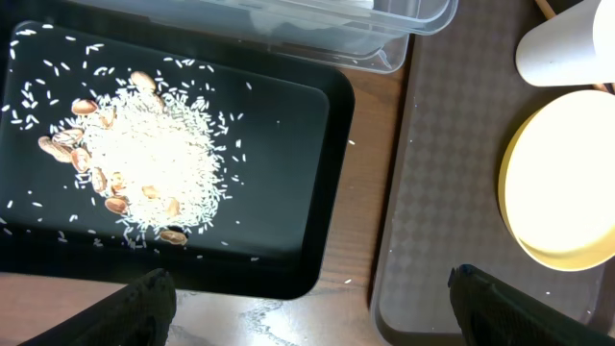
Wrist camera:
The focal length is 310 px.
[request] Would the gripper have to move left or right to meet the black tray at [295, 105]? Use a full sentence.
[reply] In the photo, the black tray at [295, 105] is found to the left of the gripper.
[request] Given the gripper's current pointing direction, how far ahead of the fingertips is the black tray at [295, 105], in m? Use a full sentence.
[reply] In the pointing direction, the distance still to close between the jaws and the black tray at [295, 105] is 0.201 meters.
